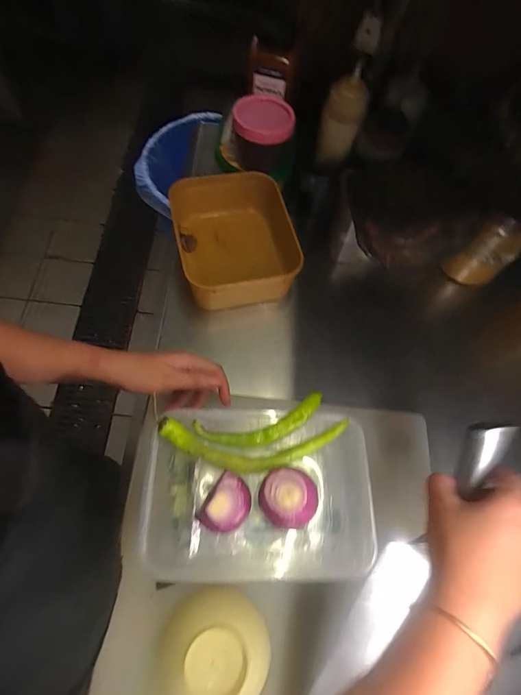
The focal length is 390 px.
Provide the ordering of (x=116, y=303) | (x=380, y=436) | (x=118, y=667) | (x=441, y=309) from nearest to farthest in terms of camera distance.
(x=118, y=667), (x=380, y=436), (x=441, y=309), (x=116, y=303)

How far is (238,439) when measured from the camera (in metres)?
0.307

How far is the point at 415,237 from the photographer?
20.14 inches

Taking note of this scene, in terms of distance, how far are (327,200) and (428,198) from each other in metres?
0.187

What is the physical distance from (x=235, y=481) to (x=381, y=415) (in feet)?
0.928

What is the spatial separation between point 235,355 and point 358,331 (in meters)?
0.273

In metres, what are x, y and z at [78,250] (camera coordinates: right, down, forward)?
(-0.842, -0.449, 1.806)

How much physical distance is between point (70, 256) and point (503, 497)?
1905 millimetres

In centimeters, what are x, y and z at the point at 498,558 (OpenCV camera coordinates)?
(16.1, 14.3, 26.4)

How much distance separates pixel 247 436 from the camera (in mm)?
307

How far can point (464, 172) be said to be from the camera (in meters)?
0.628

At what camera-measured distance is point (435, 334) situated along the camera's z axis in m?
0.677

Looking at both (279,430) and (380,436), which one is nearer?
(279,430)

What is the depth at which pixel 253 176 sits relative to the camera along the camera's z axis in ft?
1.970

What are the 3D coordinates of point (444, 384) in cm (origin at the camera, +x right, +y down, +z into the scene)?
(32.9, 6.6, 69.9)

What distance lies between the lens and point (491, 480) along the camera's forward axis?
1.093 feet

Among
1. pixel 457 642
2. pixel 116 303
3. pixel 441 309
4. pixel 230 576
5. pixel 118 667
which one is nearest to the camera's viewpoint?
pixel 457 642

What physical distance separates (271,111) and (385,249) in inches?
11.07

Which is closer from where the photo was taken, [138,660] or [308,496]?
[308,496]

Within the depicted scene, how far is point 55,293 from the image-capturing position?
1709mm

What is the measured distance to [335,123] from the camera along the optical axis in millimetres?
573

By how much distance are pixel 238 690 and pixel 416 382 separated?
532 millimetres
